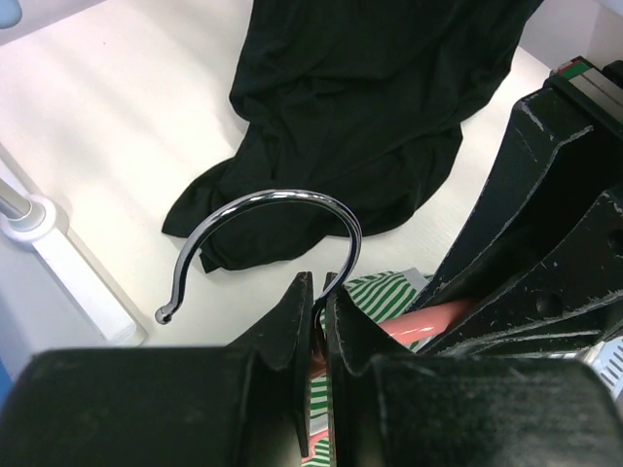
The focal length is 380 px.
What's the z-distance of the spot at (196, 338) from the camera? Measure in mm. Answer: 398 millimetres
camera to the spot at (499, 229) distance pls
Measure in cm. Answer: 13.1 centimetres
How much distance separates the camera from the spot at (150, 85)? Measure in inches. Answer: 20.4 inches
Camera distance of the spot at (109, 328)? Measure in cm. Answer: 37.3 centimetres
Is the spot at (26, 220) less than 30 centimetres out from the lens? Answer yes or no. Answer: no
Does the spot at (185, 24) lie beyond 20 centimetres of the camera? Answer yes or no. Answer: yes
